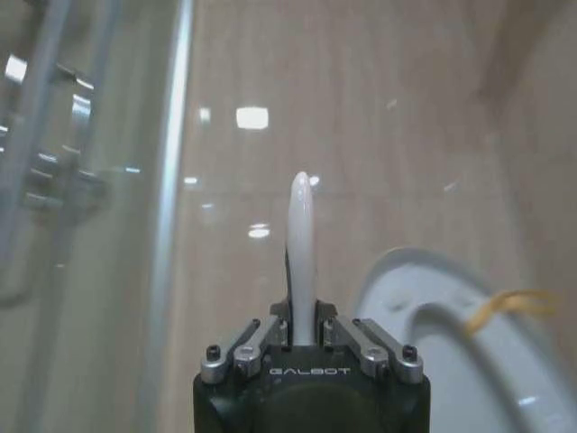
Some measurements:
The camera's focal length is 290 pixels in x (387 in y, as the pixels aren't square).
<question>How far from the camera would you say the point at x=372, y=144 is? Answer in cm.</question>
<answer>91.0 cm</answer>
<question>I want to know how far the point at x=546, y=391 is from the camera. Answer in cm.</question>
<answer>47.9 cm</answer>
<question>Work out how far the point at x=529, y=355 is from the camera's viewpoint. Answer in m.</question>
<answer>0.514 m</answer>
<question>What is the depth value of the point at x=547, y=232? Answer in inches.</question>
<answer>30.3 in</answer>
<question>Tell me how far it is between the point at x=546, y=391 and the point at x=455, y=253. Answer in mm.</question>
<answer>368 mm</answer>
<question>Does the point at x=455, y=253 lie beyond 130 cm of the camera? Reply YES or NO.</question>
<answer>NO</answer>
